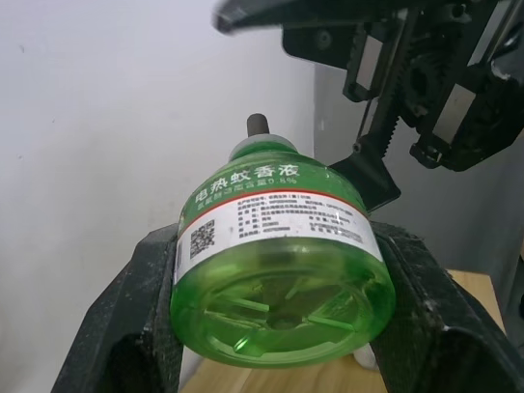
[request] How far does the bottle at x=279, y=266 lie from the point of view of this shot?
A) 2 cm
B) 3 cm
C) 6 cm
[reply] C
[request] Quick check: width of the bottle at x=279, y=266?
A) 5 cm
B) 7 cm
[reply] A
